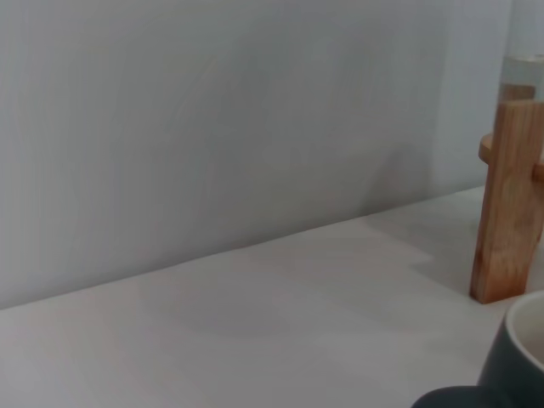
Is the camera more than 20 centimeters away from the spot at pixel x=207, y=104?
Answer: yes
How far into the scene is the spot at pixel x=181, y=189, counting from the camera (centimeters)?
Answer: 42.4 centimeters
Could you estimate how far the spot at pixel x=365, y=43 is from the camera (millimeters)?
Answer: 478 millimeters
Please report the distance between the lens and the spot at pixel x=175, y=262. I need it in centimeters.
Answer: 44.3 centimeters
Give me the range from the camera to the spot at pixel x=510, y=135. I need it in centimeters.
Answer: 33.5 centimeters
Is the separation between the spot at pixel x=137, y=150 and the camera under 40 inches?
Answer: yes
